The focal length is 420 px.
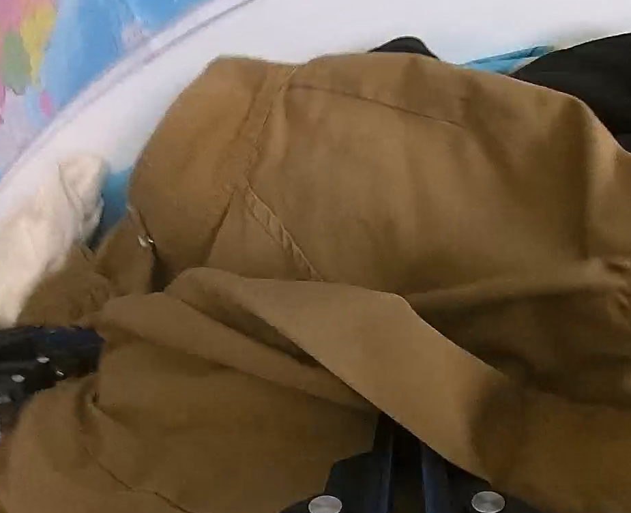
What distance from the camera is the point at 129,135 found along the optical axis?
44.1 cm

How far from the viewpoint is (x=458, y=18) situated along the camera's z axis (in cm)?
25.2

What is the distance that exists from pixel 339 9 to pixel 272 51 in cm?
6.9

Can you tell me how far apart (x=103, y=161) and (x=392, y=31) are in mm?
376

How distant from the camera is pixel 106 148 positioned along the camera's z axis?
0.46 m

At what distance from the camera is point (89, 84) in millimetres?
396

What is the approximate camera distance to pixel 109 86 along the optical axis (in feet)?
1.29

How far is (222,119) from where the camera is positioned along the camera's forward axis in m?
0.21

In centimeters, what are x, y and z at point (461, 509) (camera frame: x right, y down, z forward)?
(2.6, 4.8, 6.6)

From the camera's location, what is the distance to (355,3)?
0.27m

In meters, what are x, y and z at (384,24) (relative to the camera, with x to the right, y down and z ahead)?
(0.041, -0.175, 0.278)

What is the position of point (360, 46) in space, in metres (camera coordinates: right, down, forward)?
(0.027, -0.164, 0.297)

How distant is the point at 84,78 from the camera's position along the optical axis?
0.39 metres

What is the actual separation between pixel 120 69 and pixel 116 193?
0.16 meters

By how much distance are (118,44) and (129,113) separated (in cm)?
8.5

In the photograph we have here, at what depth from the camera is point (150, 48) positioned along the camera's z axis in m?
0.35

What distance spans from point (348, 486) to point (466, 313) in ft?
0.20
